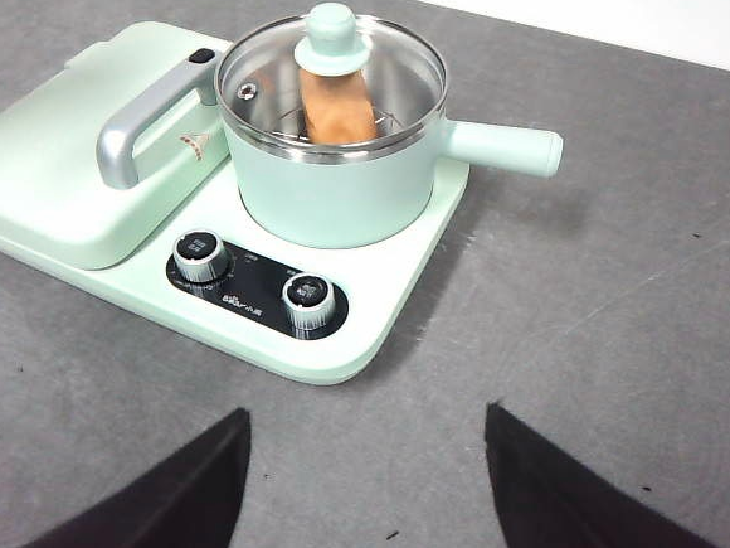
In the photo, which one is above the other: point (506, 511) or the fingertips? the fingertips
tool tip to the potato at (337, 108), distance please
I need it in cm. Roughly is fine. approximately 30 centimeters
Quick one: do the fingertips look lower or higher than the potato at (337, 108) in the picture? lower
